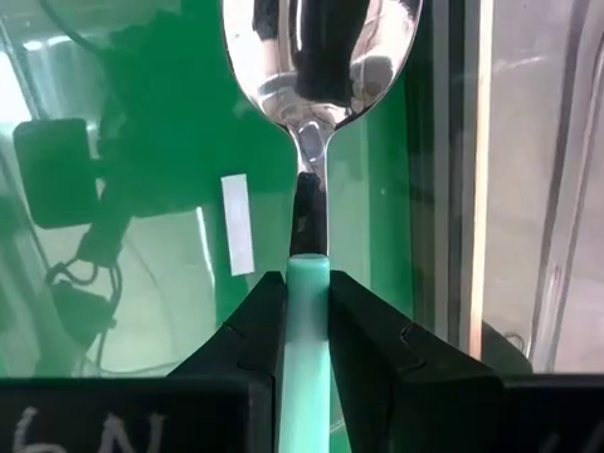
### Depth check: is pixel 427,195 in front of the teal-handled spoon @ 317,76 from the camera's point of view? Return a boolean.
false

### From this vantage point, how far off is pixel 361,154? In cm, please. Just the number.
17.0

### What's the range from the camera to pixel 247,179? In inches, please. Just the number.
6.2

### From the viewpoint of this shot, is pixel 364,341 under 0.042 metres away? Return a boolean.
false

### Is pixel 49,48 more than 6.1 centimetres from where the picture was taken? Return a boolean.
true

